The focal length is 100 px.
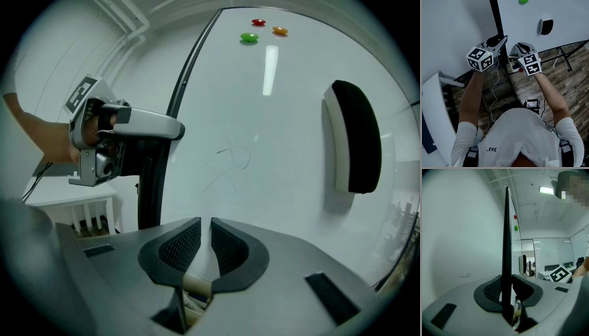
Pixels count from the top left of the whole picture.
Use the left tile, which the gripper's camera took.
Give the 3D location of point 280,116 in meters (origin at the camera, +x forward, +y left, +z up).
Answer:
(0.103, -0.090, 0.065)

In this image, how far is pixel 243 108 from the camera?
0.366 feet

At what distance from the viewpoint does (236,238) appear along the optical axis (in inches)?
2.58

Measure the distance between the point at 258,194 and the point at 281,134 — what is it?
0.259 ft

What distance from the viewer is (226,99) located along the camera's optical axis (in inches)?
4.56

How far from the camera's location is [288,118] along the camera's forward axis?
101 mm

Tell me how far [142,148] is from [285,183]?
0.621 feet

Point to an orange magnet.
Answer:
(280, 31)

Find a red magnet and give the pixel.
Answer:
(259, 23)

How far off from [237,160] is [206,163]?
36mm

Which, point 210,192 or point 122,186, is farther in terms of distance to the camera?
point 122,186

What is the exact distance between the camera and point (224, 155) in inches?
4.42

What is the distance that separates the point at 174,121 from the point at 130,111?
45 millimetres

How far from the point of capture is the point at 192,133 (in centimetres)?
12.1

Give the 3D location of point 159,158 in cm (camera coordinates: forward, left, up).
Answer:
(12.3, 6.6, 1.3)

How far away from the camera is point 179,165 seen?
121 millimetres

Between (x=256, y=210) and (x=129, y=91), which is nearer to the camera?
(x=256, y=210)

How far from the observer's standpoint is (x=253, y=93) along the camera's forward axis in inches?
4.37
